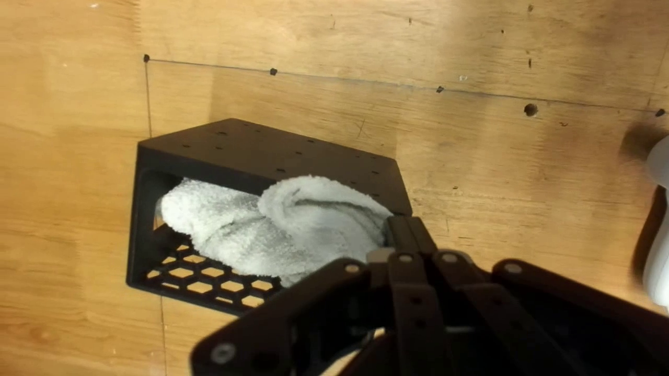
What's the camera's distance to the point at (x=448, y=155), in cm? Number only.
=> 30.1
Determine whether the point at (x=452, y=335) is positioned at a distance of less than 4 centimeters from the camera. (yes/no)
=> no
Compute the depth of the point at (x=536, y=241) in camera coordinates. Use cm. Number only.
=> 31.3
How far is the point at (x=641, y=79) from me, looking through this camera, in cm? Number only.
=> 27.4
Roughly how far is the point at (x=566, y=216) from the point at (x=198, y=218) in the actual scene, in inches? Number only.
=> 10.9
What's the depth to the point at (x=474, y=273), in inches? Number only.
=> 4.7
